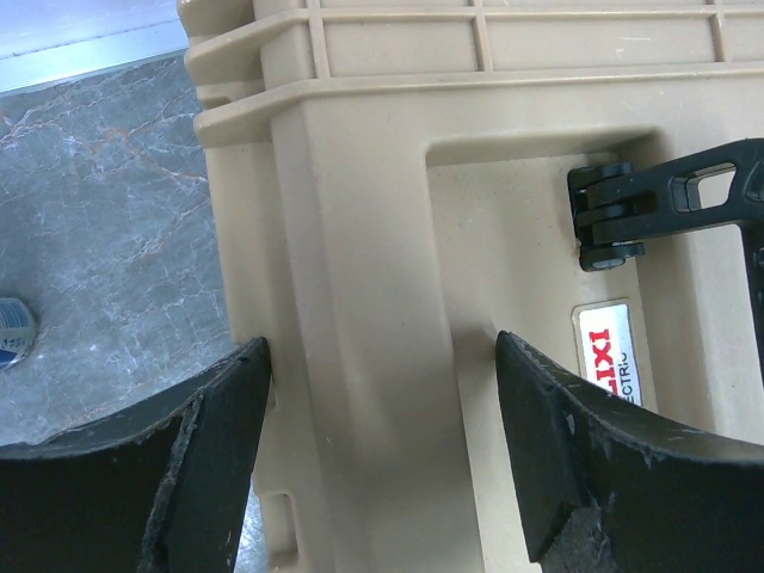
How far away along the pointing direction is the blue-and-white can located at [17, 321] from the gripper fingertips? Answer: Approx. 3.3 inches
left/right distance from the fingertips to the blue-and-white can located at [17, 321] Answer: 8.7 inches left
